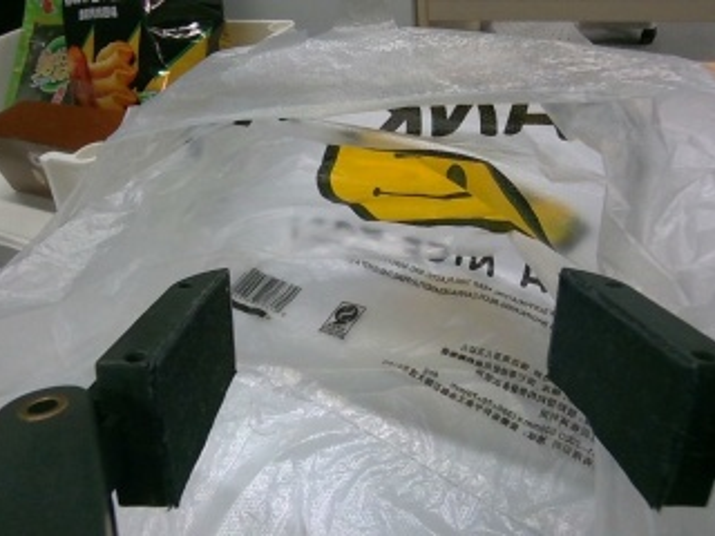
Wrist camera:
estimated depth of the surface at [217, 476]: 7.3 in
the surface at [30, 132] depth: 12.6 in
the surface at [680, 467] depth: 2.9 in
